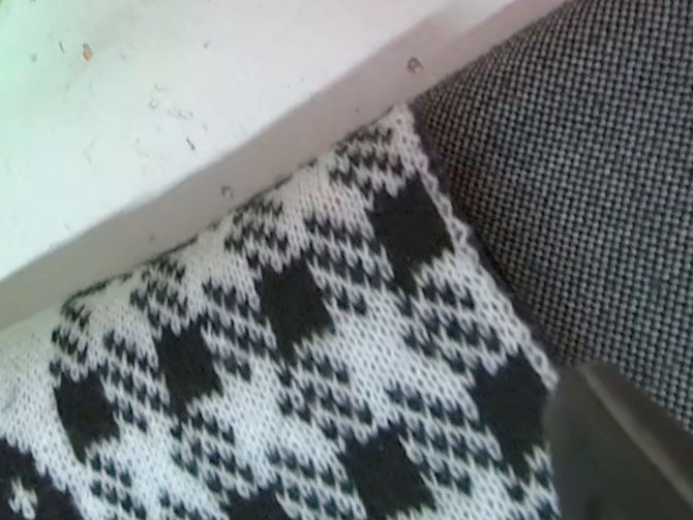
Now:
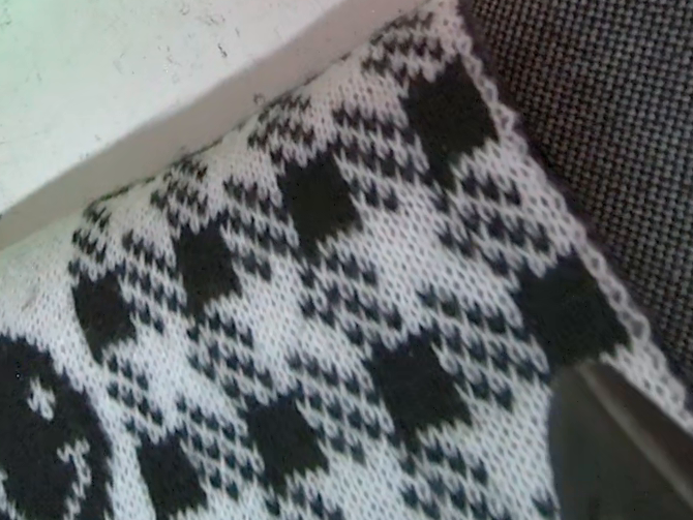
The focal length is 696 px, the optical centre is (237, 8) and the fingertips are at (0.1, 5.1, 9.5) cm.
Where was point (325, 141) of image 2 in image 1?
[298, 248]
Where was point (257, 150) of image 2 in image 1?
[233, 254]
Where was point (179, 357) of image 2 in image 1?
[162, 454]
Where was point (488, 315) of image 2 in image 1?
[449, 410]
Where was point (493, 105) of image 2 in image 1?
[449, 220]
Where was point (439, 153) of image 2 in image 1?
[402, 262]
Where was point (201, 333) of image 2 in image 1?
[183, 431]
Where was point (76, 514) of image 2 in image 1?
out of view
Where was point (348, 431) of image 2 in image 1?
out of view
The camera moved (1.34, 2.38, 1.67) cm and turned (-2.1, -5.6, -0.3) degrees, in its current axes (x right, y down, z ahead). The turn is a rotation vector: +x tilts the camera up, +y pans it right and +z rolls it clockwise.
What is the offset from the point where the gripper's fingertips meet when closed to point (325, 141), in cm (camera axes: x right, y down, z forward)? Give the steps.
In image 1: (298, 248)
Lens distortion: small, but non-square pixels can throw off triangulation
Depth by eye ≈ 17.8 cm
Right of the camera ≈ 2.3 cm
Down from the camera ≈ 3.2 cm
From the fingertips = (right, down, depth) - fingertips = (2.3, 3.2, 17.8) - (0.1, 5.1, 9.5) = (2.2, -1.9, 8.3) cm
Would closing now pinch that exact spot? no
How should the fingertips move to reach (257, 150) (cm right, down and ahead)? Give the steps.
In image 1: (233, 254)
Lens distortion: small, but non-square pixels can throw off triangulation
Depth by eye ≈ 19.1 cm
Right of the camera ≈ 0.5 cm
Down from the camera ≈ 3.6 cm
From the fingertips = (right, down, depth) - fingertips = (0.5, 3.6, 19.1) - (0.1, 5.1, 9.5) = (0.4, -1.5, 9.6) cm
Would closing now pinch that exact spot? no
